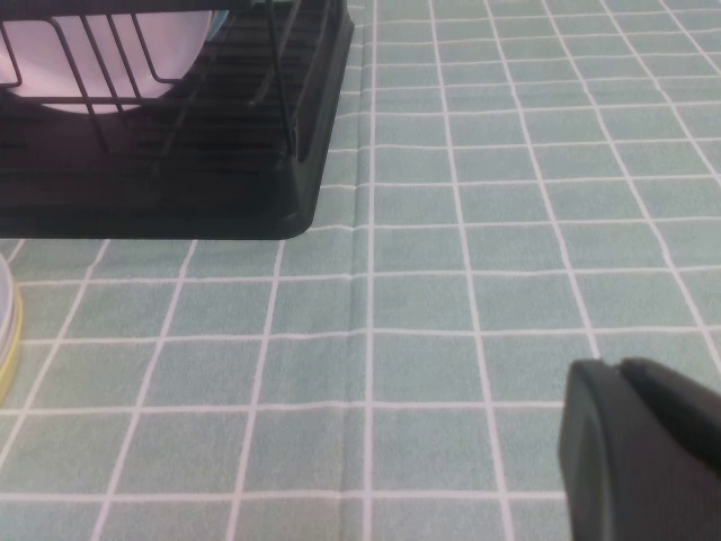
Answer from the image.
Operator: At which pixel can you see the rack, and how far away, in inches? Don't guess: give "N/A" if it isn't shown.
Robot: (225, 148), 15.0 in
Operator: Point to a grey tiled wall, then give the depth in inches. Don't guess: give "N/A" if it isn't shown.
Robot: N/A
